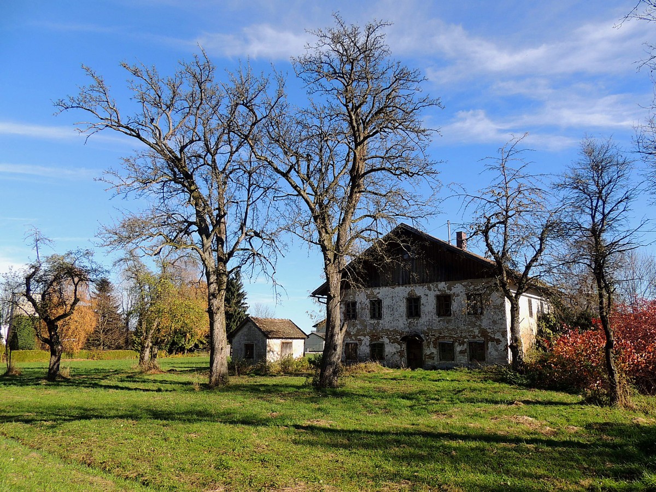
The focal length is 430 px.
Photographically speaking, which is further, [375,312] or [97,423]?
[375,312]

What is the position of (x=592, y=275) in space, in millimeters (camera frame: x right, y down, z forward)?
(8945, 990, 14422)

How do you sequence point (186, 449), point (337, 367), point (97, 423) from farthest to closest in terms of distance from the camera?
1. point (337, 367)
2. point (97, 423)
3. point (186, 449)

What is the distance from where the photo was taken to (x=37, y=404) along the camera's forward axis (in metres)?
16.2

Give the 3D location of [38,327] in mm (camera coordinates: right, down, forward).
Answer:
(-19198, 5421, 28266)

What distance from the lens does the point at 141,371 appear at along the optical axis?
3031cm

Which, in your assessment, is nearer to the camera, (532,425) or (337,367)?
(532,425)

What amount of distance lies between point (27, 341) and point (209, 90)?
54231 mm

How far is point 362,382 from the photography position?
2038 centimetres

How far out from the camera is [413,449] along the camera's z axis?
9031mm

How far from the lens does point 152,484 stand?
740 centimetres

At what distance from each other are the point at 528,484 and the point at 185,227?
18.0 metres

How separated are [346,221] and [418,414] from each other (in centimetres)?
893

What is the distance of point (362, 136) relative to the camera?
1925 centimetres

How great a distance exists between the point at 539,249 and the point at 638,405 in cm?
891

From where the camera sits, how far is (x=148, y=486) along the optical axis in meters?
7.32

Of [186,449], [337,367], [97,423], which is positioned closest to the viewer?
[186,449]

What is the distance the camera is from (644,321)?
17.8 metres

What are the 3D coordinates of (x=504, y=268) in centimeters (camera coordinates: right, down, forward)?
(941, 118, 2269)

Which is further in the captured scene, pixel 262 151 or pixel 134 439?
pixel 262 151

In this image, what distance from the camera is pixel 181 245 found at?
1902 cm

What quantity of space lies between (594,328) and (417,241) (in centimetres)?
1172

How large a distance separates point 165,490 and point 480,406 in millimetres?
10149
